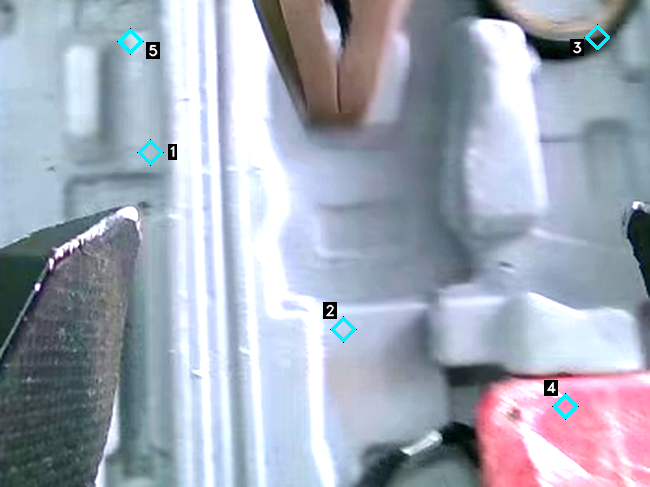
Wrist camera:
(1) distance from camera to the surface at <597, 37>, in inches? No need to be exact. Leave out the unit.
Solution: 7
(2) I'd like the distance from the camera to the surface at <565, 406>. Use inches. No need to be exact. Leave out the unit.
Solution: 7
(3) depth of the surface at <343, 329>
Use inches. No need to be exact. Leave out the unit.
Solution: 7
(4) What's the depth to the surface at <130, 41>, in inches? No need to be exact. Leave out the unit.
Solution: 7
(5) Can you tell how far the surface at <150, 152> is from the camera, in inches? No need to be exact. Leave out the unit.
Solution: 7
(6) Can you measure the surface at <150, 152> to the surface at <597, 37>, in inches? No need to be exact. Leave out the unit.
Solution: 5
